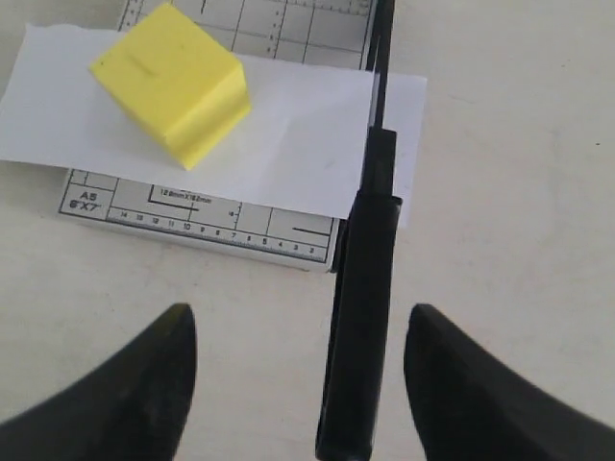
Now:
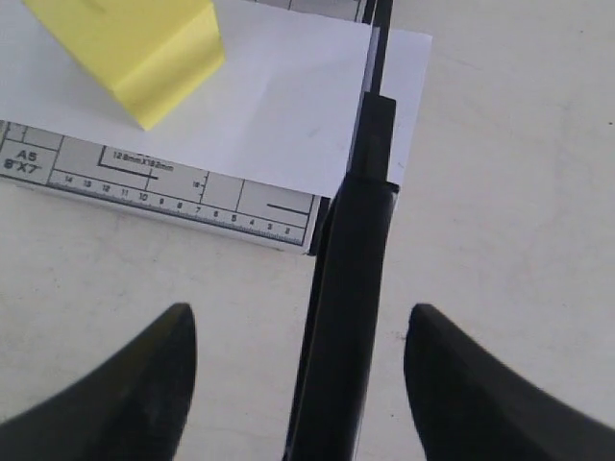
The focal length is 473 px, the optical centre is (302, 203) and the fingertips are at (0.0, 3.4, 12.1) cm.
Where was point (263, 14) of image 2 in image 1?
[282, 69]
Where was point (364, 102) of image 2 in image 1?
[370, 134]
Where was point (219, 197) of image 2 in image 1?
[251, 224]
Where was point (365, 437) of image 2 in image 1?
[386, 438]
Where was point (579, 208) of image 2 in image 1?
[576, 222]
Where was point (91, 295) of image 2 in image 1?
[142, 317]
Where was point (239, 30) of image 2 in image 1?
[263, 83]
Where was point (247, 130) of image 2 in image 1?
[272, 165]
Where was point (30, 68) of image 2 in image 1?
[89, 123]
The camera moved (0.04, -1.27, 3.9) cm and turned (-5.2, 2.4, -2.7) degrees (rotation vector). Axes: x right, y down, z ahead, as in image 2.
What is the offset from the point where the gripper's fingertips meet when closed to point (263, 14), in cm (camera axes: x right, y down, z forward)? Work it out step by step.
Match in image 1: (282, 69)
Lens distortion: small
Without the rotation = (282, 69) rotated by (5.2, -2.4, 2.7) degrees = (269, 20)
Shift in x = 269 - 263 = 6 px, too small to triangulate
Depth ≈ 27.8 cm
Right of the camera = (x - centre x) · depth / focal length = (263 - 302) · 27.8 / 473 = -2.3 cm
Down from the camera = (y - centre y) · depth / focal length = (14 - 203) · 27.8 / 473 = -11.1 cm
Offset = (right, down, depth) - fingertips = (-2.3, -11.1, 27.8) - (0.0, 3.4, 12.1) = (-2.3, -14.5, 15.7) cm
Would closing now pinch that exact spot? no
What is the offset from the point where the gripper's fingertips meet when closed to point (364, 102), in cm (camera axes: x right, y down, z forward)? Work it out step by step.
Match in image 1: (370, 134)
Lens distortion: small
Without the rotation = (370, 134) rotated by (5.2, -2.4, 2.7) degrees = (355, 93)
Shift in x = 355 - 364 = -9 px, too small to triangulate
Depth ≈ 19.8 cm
Right of the camera = (x - centre x) · depth / focal length = (364 - 302) · 19.8 / 473 = 2.6 cm
Down from the camera = (y - centre y) · depth / focal length = (102 - 203) · 19.8 / 473 = -4.2 cm
Offset = (right, down, depth) - fingertips = (2.6, -4.2, 19.8) - (0.0, 3.4, 12.1) = (2.6, -7.6, 7.7) cm
Would closing now pinch that exact spot? no
